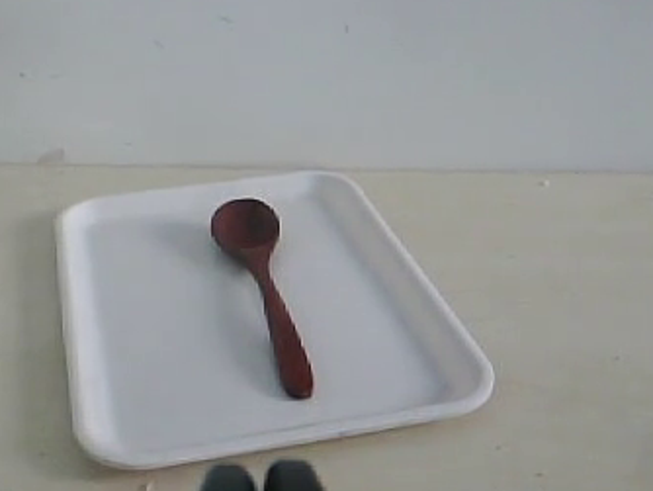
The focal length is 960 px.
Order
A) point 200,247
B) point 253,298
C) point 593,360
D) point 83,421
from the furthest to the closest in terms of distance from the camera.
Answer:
point 200,247, point 253,298, point 593,360, point 83,421

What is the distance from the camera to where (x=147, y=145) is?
675 millimetres

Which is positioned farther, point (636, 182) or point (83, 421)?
point (636, 182)

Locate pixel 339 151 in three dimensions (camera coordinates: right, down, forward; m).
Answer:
(0.009, -0.065, 0.675)

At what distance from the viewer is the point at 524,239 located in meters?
0.596

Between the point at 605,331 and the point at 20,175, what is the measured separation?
40.4 centimetres

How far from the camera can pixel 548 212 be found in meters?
0.627

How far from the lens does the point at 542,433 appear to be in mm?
437

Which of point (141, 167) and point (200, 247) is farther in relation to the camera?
point (141, 167)

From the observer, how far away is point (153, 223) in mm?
603

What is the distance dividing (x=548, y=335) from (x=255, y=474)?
1.360 ft

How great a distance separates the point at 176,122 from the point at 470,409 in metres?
0.323

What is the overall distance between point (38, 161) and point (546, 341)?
384 millimetres

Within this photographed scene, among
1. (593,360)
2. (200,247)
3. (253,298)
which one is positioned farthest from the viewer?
(200,247)

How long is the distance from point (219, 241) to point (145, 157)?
0.151 metres

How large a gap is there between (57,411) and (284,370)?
0.357 ft

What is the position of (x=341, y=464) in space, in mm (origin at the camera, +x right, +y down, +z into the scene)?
(6, 95, 417)

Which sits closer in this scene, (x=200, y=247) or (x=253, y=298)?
(x=253, y=298)

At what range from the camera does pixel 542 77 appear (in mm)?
644

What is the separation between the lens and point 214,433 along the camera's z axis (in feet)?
1.414

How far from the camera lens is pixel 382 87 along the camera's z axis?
64.9cm

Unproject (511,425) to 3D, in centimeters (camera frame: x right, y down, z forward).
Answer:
(8.3, 8.2, 44.1)

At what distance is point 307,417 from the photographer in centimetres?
44.2
